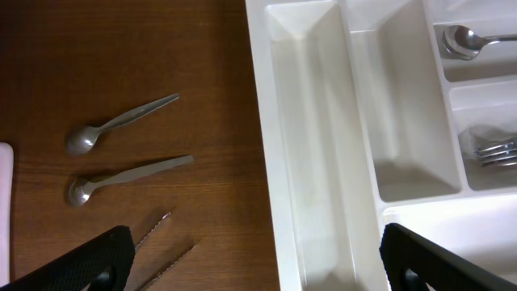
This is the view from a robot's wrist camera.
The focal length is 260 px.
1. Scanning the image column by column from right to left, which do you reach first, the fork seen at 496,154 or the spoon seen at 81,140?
the fork
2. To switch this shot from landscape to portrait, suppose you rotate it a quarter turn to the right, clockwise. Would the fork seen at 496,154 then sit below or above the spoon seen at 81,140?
below
